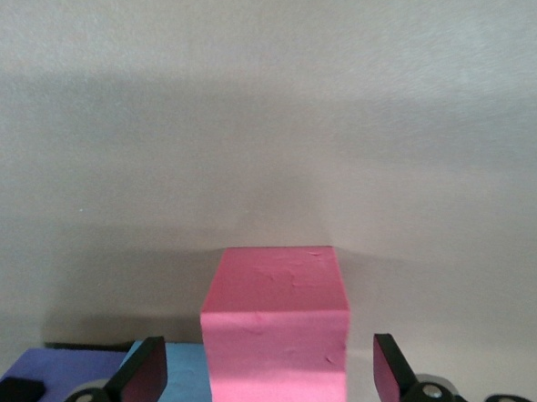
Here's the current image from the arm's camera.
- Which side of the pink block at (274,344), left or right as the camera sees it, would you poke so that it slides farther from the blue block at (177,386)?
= left
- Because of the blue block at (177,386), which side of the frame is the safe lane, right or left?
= right
